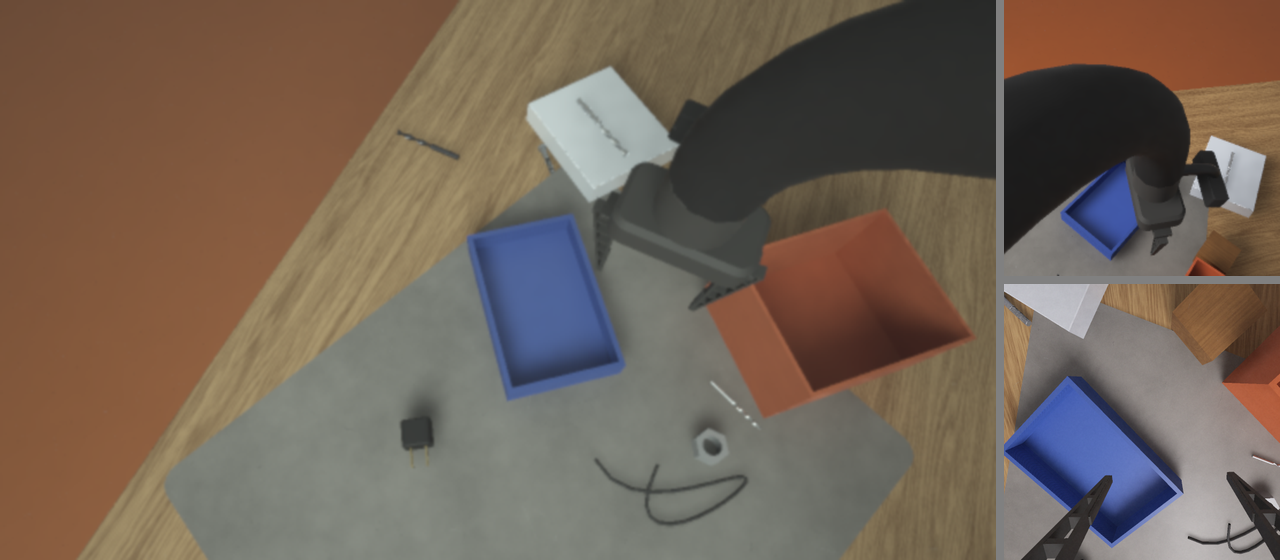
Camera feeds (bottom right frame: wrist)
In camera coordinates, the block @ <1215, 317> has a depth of 12.9 cm.
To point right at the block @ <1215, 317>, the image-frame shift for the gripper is up.
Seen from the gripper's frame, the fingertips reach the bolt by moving 14.5 cm left, 12.8 cm up and 7.6 cm forward.
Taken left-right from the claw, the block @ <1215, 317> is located 3.4 cm right.
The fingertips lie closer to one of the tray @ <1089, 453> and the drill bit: the tray.
